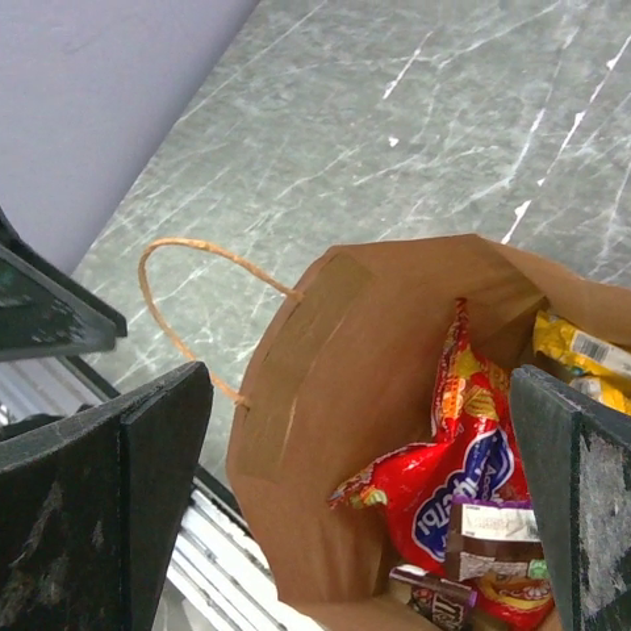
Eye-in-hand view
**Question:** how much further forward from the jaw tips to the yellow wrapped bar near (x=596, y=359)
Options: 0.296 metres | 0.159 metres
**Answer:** 0.159 metres

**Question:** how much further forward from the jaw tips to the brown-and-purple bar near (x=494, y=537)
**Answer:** 0.021 metres.

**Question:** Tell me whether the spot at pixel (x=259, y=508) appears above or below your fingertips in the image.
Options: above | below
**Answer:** below

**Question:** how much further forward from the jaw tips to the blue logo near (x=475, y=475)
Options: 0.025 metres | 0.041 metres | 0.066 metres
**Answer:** 0.066 metres

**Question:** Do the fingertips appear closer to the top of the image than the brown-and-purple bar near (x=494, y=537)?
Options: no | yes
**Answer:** yes

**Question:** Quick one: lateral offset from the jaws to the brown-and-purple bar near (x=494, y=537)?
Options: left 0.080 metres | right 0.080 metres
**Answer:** right 0.080 metres

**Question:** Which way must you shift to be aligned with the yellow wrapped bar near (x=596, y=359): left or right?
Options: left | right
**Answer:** right

